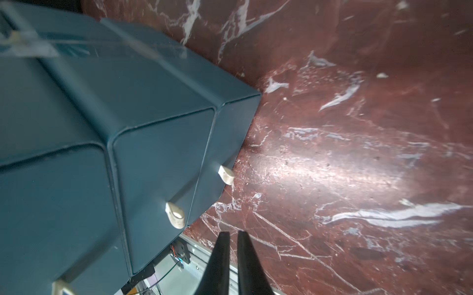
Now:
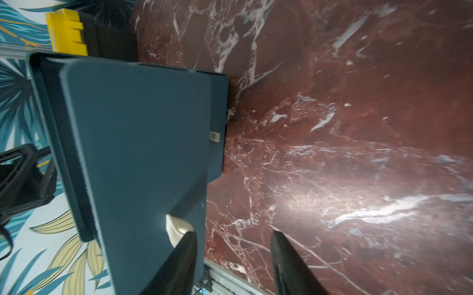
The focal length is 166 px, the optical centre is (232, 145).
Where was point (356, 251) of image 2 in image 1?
[351, 250]
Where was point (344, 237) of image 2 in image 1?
[339, 235]
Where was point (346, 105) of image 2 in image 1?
[379, 75]
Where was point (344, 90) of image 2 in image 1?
[383, 52]
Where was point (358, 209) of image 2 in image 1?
[364, 209]
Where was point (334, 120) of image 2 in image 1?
[357, 97]
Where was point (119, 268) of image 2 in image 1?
moved
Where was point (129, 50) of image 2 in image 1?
out of view
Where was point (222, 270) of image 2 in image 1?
[199, 246]
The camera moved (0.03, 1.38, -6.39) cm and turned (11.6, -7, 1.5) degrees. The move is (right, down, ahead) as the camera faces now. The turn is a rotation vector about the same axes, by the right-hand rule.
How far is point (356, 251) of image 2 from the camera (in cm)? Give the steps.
In image 1: (351, 250)
Lens distortion: small, but non-square pixels can throw off triangulation
Depth: about 20.3 cm
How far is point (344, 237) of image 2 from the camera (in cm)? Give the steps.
In image 1: (339, 235)
Lens distortion: small, but non-square pixels can throw off triangulation
Depth: about 21.0 cm
